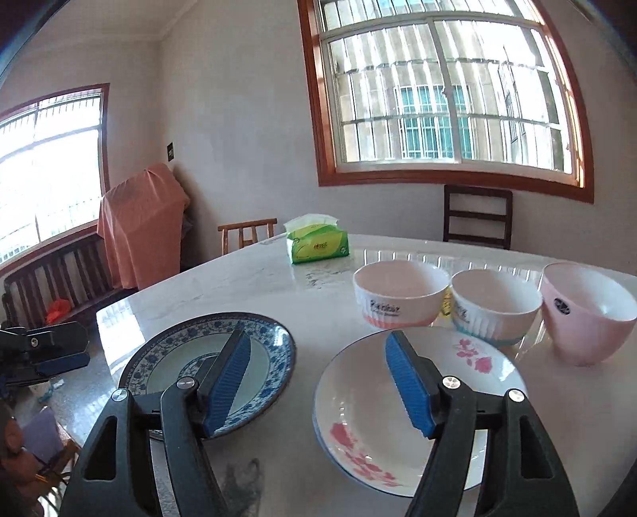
More than 7 centimetres wide: is that true of the green tissue pack at column 315, row 238?
A: Yes B: No
=> A
Let me know the depth of the green tissue pack at column 315, row 238.
A: 53.8 centimetres B: 5.2 centimetres C: 24.7 centimetres D: 11.3 centimetres
=> A
